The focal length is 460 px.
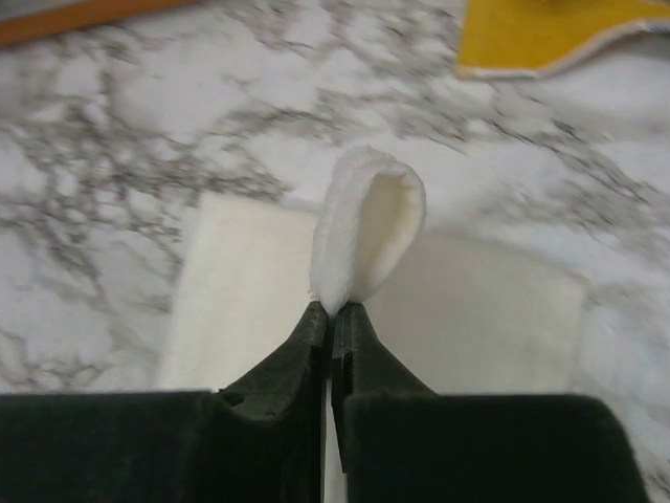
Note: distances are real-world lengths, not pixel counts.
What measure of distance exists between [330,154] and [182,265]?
147 millimetres

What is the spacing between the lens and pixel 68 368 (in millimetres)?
400

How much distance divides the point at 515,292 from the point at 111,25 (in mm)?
408

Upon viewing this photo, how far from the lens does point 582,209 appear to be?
263mm

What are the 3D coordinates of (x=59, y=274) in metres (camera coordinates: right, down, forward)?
(-0.244, 0.020, 0.413)

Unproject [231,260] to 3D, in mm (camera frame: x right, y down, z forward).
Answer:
(-78, 7, 348)

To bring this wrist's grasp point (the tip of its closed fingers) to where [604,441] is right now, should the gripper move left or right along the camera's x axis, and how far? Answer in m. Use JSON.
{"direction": "right", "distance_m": 0.018}

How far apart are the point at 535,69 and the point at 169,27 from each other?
297 mm

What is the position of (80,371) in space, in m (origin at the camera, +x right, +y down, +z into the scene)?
(-0.217, 0.103, 0.395)

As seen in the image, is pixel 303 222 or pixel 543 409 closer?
pixel 543 409

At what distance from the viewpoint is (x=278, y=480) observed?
0.05 m

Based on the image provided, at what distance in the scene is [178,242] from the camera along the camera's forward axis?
36.7cm

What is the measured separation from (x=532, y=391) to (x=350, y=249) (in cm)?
18.9

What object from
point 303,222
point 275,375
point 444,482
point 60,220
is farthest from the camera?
point 60,220

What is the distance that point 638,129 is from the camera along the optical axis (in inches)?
10.03

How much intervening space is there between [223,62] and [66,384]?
30.3cm

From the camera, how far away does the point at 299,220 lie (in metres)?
0.33

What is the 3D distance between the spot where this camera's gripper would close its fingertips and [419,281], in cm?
15.6

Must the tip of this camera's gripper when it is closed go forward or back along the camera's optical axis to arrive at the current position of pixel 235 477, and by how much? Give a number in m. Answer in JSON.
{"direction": "back", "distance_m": 0.113}

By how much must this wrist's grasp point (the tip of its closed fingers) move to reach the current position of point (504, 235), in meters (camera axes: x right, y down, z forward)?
(0.105, -0.029, 0.129)

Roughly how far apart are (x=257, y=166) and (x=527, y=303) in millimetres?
214

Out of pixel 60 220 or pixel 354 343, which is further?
pixel 60 220

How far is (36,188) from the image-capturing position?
0.43m

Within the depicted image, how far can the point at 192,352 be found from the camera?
35.5 cm

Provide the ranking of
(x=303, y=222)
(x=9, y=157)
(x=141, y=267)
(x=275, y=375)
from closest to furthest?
(x=275, y=375) < (x=303, y=222) < (x=141, y=267) < (x=9, y=157)

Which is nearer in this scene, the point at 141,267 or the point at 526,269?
the point at 526,269

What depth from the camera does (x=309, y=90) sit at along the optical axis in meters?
0.34
